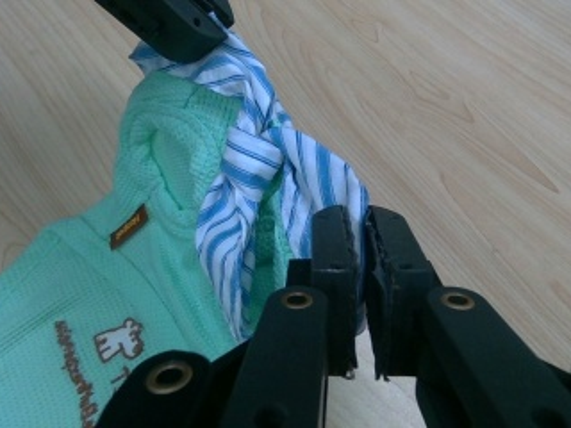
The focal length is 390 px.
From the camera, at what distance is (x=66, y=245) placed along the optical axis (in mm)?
237

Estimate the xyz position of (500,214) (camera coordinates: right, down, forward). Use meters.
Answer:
(0.132, 0.001, 0.226)

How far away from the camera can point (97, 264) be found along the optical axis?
0.755ft

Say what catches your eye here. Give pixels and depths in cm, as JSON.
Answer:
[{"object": "green garment", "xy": [79, 286], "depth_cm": 22.5}, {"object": "striped cloth", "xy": [248, 168], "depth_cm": 10.6}]

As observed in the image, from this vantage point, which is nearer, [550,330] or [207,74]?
[207,74]

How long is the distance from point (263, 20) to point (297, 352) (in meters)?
0.311

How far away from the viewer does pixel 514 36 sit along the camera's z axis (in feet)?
0.952

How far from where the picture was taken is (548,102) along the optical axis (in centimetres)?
26.0

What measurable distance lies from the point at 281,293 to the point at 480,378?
0.035 metres

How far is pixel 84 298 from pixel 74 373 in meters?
0.039

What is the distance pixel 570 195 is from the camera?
22.8 centimetres

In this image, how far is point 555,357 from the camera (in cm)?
18.9

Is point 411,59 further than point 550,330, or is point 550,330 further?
point 411,59

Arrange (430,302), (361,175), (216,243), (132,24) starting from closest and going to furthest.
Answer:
(430,302) → (216,243) → (132,24) → (361,175)

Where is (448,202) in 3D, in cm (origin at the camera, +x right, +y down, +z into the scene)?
(10.2, -0.7, 23.2)

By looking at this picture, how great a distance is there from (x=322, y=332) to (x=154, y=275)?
6.97 inches

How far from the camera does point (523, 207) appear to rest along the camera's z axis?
227mm

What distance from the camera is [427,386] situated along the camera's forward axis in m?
0.069
